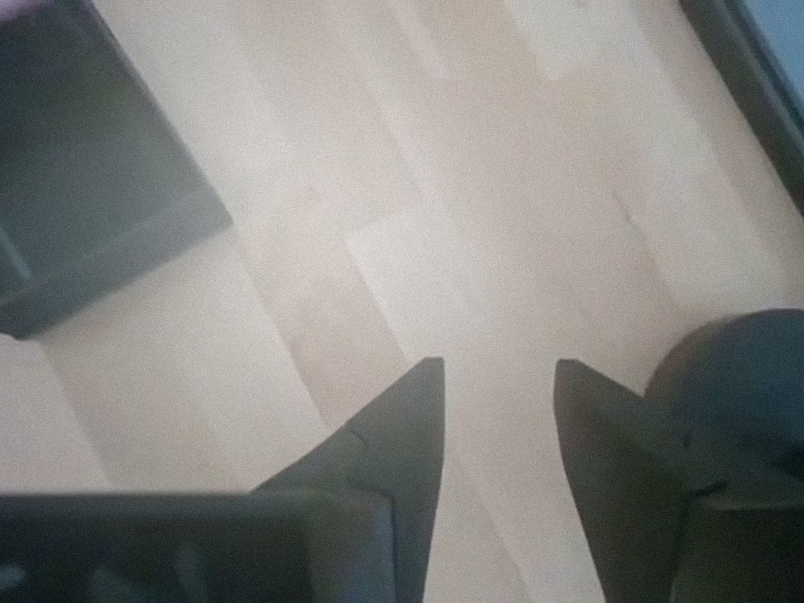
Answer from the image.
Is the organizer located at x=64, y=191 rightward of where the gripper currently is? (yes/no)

no

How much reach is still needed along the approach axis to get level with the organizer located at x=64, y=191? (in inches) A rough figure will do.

roughly 6 in

